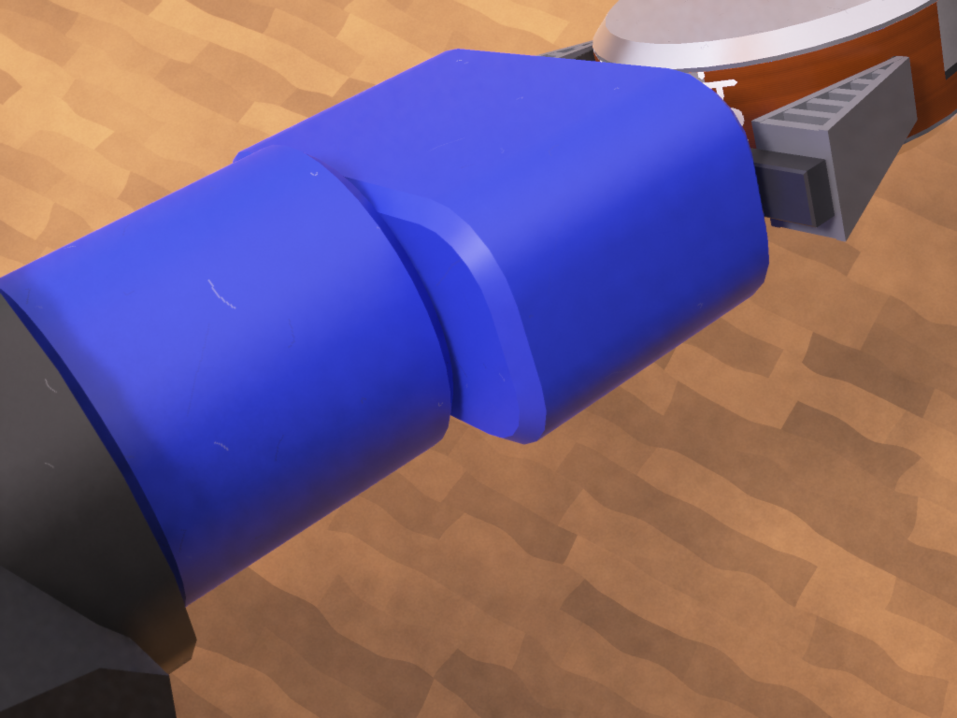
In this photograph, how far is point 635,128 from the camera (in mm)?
227

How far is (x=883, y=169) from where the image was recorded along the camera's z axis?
0.25 metres

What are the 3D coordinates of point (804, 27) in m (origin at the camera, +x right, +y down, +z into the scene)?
(0.066, -0.067, 0.264)

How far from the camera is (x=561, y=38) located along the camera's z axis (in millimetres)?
495

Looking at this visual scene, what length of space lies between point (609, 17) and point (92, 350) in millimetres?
161

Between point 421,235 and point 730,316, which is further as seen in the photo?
point 730,316

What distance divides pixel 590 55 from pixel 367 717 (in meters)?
0.20

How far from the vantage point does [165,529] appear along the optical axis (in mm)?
205

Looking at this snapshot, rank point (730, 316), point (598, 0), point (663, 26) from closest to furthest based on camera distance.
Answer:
1. point (663, 26)
2. point (730, 316)
3. point (598, 0)

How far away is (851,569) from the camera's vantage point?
401 mm

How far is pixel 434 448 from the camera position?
1.383 ft

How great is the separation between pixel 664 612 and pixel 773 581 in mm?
35

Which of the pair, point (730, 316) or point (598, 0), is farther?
point (598, 0)

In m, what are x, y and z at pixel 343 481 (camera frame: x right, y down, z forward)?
(-0.024, 0.021, 0.228)

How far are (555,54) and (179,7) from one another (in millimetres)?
231

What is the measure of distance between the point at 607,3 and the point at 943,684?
27.6cm

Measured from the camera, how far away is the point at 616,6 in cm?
31.5

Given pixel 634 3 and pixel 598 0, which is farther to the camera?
pixel 598 0

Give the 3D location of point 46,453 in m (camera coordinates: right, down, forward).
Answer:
(-0.062, 0.014, 0.188)

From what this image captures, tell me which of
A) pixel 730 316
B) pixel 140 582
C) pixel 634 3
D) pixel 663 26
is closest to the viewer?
pixel 140 582

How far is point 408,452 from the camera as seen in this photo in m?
0.24

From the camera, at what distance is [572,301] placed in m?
0.22
